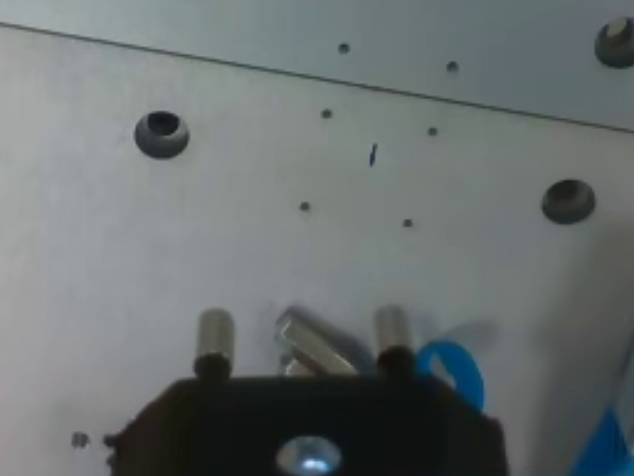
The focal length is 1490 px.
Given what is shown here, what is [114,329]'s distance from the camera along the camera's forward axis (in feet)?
1.76

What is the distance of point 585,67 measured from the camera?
0.48 m

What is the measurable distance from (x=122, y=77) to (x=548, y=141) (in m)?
0.14

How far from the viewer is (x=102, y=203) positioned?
0.51 metres

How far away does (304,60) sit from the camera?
1.578 feet

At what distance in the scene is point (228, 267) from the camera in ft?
1.72

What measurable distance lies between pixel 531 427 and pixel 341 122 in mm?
148

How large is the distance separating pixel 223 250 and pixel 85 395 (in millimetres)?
81

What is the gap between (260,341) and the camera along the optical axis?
54.0cm

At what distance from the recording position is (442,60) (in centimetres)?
48.2

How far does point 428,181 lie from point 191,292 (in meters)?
0.09

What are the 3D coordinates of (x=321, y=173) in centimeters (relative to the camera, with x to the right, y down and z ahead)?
(0.2, -2.2, 50.4)

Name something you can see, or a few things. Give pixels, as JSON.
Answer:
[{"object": "black plug", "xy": [312, 432]}]

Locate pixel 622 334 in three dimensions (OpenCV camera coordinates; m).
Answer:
(0.109, 0.034, 0.542)

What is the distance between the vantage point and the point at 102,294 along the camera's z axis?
527 millimetres
